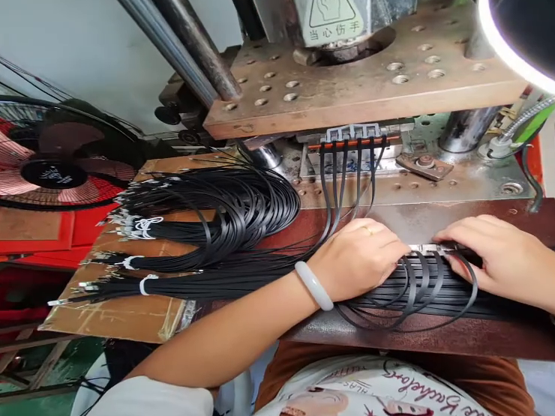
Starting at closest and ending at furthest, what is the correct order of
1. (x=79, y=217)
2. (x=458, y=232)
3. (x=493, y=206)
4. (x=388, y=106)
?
1. (x=388, y=106)
2. (x=458, y=232)
3. (x=493, y=206)
4. (x=79, y=217)

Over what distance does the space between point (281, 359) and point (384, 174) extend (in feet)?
1.536

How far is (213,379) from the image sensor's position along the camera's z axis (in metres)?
0.220

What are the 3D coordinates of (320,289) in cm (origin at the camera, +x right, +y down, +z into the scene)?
(4.1, 10.2, 21.0)

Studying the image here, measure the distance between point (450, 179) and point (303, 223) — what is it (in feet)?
0.758

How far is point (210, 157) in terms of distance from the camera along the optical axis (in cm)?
49.9

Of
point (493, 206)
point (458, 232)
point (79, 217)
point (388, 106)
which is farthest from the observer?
point (79, 217)

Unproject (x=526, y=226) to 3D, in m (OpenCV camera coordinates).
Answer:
(0.299, 0.029, 0.237)

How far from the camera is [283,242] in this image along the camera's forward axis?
33.8cm

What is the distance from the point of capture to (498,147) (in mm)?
290

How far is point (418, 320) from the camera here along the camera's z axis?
22.4 cm

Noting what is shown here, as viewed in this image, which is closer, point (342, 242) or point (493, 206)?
point (342, 242)

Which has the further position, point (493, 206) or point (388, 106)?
point (493, 206)

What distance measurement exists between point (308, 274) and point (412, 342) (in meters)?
0.151

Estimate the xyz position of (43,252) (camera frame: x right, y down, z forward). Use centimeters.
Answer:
(-72.3, 19.3, 85.4)

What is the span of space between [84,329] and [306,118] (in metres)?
0.471

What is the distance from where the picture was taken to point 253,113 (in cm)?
21.6

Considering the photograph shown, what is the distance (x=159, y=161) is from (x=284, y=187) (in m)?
0.323

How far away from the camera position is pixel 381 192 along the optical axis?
0.338m

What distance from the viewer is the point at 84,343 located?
1.419 metres

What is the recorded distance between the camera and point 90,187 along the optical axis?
2.260ft

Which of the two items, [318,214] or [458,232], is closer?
[458,232]

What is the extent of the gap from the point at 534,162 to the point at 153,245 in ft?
1.980
